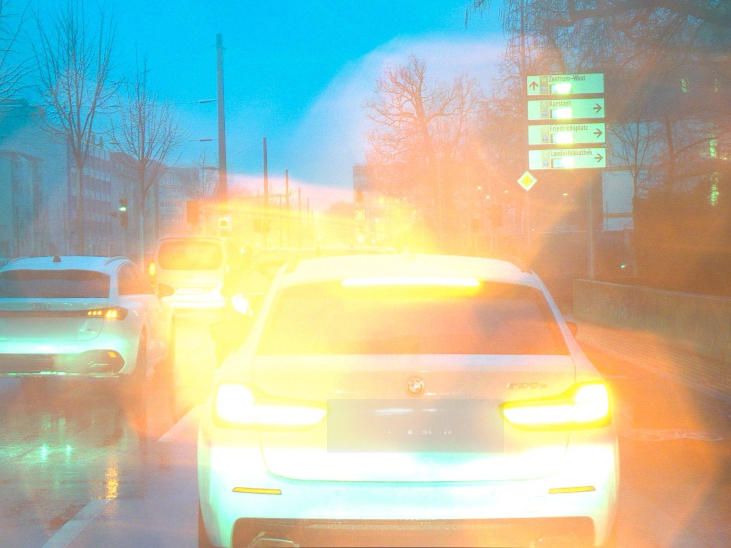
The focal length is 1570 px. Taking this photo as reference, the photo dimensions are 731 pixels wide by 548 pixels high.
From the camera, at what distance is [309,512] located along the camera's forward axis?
6088mm

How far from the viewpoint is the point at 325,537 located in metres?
6.06

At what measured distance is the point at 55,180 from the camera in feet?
51.5

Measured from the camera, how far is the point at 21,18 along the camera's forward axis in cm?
2464

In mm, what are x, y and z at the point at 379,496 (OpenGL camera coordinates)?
(56, -863, -6118)

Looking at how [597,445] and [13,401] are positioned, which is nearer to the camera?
[597,445]

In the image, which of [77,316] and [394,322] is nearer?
[394,322]

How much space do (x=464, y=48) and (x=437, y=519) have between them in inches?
1195

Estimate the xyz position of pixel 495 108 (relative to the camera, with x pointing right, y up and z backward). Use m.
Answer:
(2.98, 3.79, -35.95)

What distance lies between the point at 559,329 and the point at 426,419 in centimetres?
64

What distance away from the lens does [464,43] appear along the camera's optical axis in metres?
35.7

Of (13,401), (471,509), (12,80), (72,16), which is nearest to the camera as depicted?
(471,509)

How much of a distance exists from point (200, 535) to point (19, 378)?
10012mm

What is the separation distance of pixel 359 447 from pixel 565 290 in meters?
1.02

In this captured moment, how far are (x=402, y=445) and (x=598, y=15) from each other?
25123 mm

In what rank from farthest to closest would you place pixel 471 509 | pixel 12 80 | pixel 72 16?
pixel 72 16
pixel 12 80
pixel 471 509

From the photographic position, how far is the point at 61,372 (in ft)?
51.5

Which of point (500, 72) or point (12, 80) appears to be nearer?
point (12, 80)

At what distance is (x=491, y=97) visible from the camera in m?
36.0

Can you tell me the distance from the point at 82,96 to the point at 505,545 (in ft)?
95.9

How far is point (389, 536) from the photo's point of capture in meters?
6.09

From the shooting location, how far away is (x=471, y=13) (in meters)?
35.7

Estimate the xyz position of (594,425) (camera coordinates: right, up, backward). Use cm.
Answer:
(90, -60, -617)
